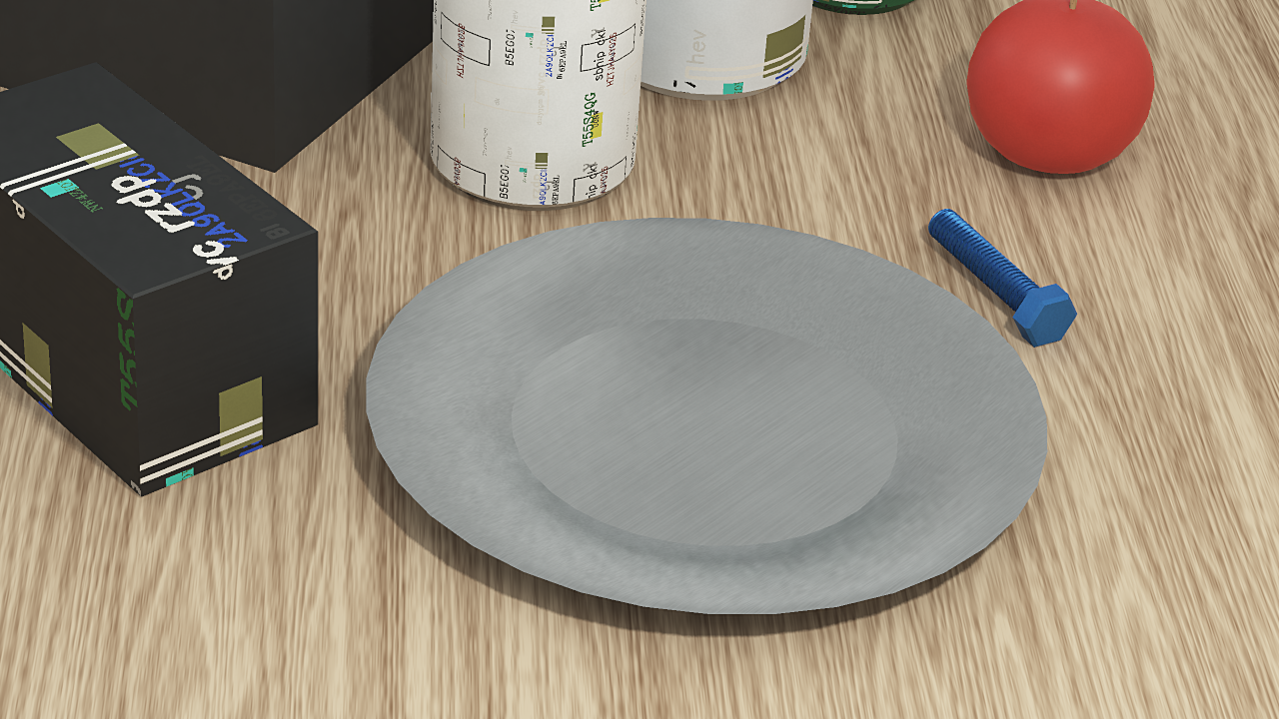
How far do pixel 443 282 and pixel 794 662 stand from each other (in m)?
0.201

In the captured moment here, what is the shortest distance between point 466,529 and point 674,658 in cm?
7.3

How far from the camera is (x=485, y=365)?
3.112ft

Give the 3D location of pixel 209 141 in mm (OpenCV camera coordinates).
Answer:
(-154, -78, 1062)

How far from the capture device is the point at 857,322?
98.1 cm

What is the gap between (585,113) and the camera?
1023 mm

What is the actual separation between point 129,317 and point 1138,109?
392mm

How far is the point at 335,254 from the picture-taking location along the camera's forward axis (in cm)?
101.4

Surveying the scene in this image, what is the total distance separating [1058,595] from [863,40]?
0.345 m

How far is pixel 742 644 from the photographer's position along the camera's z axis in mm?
856

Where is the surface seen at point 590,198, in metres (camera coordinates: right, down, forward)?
(-0.017, -0.057, 1.045)

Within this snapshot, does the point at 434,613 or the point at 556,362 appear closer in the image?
the point at 434,613

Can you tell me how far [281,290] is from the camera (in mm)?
891

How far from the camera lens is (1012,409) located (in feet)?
3.075

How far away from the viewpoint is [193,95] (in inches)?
41.50

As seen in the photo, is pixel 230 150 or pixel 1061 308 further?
pixel 230 150
